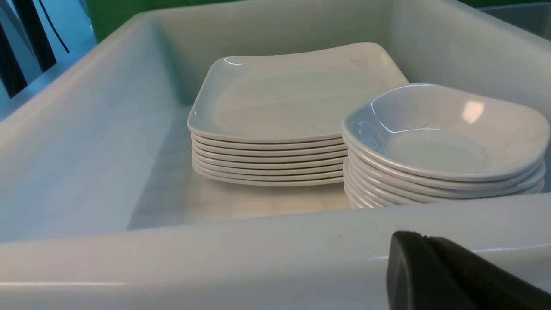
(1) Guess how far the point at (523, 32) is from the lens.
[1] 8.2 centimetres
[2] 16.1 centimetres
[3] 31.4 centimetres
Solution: 3
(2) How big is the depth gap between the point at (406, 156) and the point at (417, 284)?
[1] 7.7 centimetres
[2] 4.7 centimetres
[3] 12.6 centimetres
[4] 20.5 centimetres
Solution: 4
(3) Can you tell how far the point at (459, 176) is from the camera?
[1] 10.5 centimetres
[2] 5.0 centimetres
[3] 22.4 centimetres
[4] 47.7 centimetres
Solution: 3
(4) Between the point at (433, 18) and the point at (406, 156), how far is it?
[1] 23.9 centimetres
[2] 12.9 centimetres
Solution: 1
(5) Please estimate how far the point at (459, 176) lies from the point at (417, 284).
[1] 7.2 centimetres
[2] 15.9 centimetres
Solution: 2
